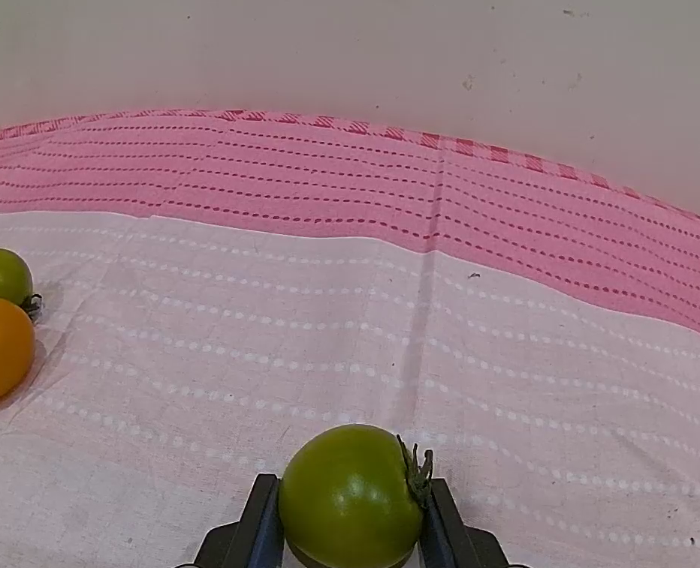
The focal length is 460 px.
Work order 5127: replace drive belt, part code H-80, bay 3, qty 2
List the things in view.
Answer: Gripper, green tomato, pink and white cloth, green and orange round produce
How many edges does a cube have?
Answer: A cube has 12 edges.
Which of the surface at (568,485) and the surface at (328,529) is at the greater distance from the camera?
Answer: The surface at (568,485)
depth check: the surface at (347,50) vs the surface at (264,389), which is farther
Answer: The surface at (347,50)
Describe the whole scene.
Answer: A white cloth with dotted lines and a pink striped border is spread over a surface, with a plain pale area beyond it. A dark gripper at the bottom has a green tomato between its fingers. At the left edge, a green and an orange round item are partly in view.
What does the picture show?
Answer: A gripper holds a green tomato over a white cloth with a pink border, with more round produce at the left edge.
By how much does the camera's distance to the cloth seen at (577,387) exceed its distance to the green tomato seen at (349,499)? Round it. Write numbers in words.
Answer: Seven centimetres
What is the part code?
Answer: H-80
